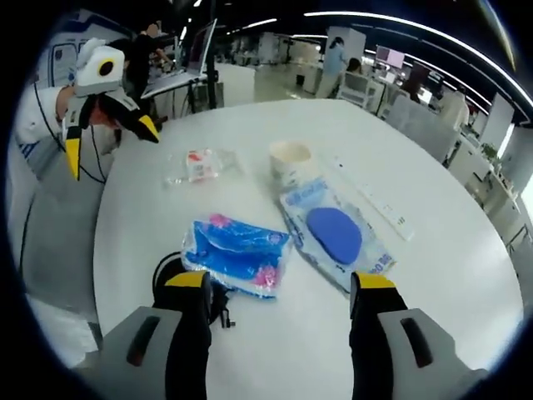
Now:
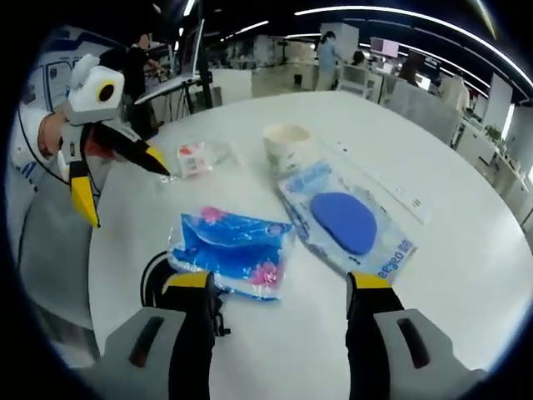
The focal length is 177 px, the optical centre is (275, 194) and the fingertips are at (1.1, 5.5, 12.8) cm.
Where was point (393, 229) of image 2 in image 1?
[377, 245]
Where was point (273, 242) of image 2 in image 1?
[274, 250]
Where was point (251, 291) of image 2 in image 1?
[253, 290]
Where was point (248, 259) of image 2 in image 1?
[252, 263]
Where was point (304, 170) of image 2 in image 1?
[302, 185]
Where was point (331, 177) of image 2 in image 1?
[326, 193]
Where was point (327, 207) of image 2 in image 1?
[321, 221]
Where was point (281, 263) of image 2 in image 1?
[279, 268]
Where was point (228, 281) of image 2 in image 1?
[234, 281]
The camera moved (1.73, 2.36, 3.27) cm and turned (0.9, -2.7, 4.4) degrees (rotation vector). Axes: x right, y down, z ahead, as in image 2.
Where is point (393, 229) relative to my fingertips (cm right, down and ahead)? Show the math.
Match in image 1: (377, 245)
Lens distortion: too large to triangulate
Depth ≈ 20.7 cm
Right of the camera ≈ 16.7 cm
Down from the camera ≈ 5.0 cm
Offset = (right, down, depth) - fingertips = (16.7, 5.0, 20.7) - (1.1, 5.5, 12.8) = (15.6, -0.5, 7.9) cm
Would the fingertips close on that exact spot? no
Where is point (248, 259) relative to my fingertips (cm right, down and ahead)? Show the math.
Match in image 1: (252, 263)
Lens distortion: small
Corrected for the turn = (252, 263) rotated by (-0.9, 2.7, -4.4) degrees = (266, 267)
Shift in x = 266 - 248 = 18 px
Pixels from centre = 266 - 275 = -9 px
Depth = (focal length × move right - pixels from centre × move ahead) / shift = (177 × 1.73 - (-9) × 3.27) / 18 = (306.21 - (-29.43)) / 18 = 335.64 / 18 = 18.6 cm
Right of the camera ≈ -3.0 cm
Down from the camera ≈ 7.2 cm
Offset = (right, down, depth) - fingertips = (-3.0, 7.2, 18.6) - (1.1, 5.5, 12.8) = (-4.1, 1.7, 5.8) cm
Would the fingertips close on that exact spot? no
